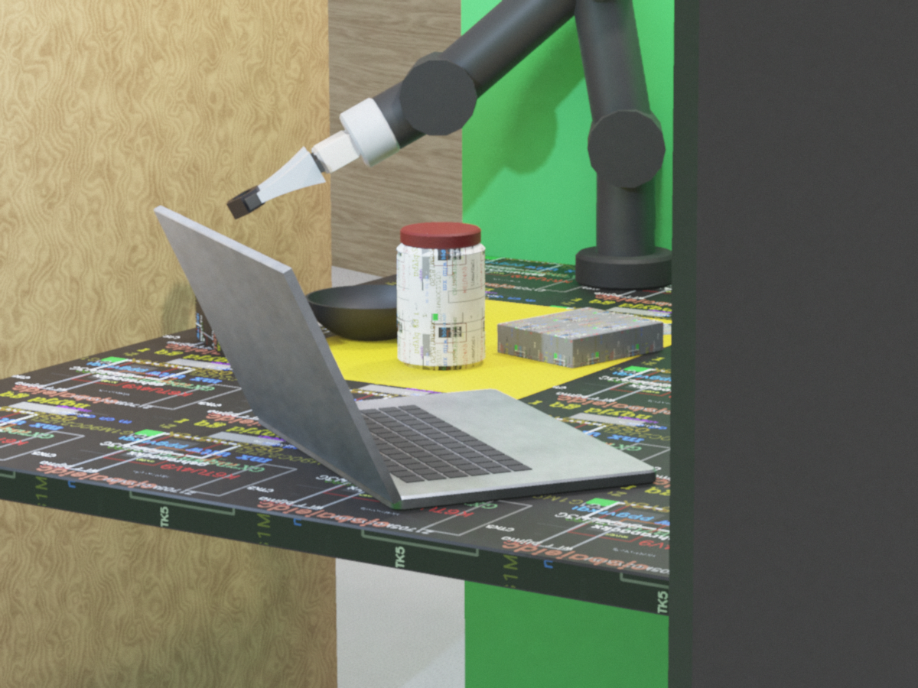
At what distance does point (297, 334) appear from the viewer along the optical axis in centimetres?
233.3

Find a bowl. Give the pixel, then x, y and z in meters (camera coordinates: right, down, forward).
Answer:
(357, 311), at (-0.102, -0.033, 2.969)

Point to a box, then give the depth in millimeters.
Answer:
(580, 337), 2876 millimeters

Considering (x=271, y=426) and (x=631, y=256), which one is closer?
(x=271, y=426)

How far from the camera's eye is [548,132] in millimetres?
3440

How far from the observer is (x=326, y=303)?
3.073m

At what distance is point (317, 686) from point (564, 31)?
90.7 centimetres

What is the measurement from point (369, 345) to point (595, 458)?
57.1cm

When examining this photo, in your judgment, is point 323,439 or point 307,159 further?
point 307,159

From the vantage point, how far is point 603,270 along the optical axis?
3283mm

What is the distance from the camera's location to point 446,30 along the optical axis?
674.9cm

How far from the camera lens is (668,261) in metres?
3.300

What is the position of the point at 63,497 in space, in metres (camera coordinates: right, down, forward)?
(-0.330, 0.128, 2.465)

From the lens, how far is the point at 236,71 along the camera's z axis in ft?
11.343

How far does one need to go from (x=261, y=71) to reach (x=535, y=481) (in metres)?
1.225

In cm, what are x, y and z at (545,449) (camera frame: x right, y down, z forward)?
(7.3, 8.9, 249.9)

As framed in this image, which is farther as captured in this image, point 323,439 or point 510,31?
point 510,31

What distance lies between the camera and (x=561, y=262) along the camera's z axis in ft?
11.355

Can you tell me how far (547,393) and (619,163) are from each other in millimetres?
559
